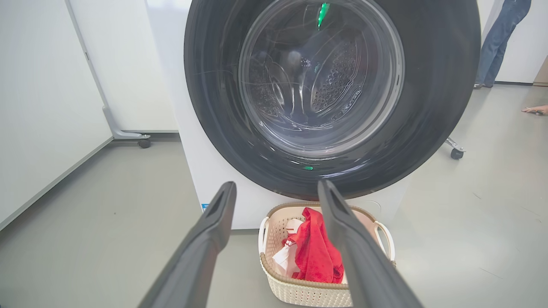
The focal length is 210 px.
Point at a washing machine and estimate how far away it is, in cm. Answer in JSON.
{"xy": [320, 87], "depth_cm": 43.2}
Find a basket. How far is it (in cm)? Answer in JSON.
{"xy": [297, 292], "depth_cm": 36.1}
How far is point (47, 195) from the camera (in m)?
0.745
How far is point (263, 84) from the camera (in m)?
0.425
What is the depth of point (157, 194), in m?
0.747
